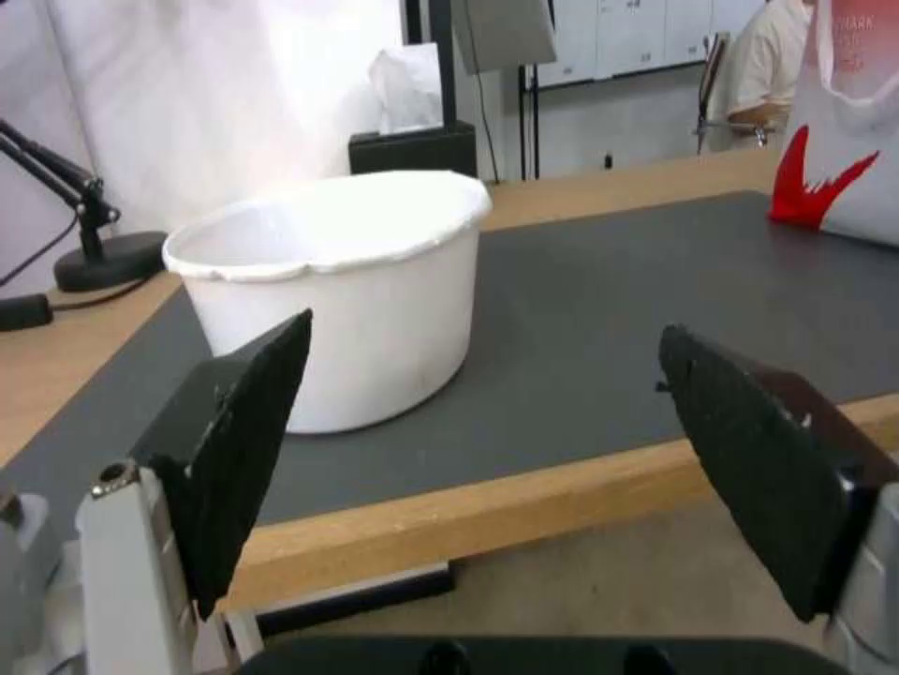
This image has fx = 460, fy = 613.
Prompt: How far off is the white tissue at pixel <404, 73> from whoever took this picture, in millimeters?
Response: approximately 718 mm

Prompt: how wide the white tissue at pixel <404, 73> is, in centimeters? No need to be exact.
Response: approximately 10 cm

